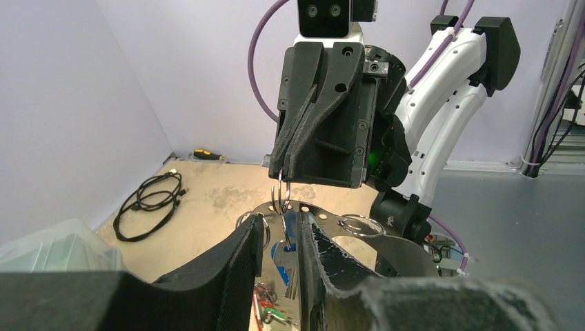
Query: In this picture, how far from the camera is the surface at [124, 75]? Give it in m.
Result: 0.861 meters
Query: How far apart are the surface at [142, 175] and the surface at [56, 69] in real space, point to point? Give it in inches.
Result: 14.2 inches
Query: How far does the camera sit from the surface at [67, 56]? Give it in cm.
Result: 71.7 centimeters
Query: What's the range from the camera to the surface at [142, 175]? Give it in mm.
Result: 935 millimeters
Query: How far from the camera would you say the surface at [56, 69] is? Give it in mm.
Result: 696 millimeters
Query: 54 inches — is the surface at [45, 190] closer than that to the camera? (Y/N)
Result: Y
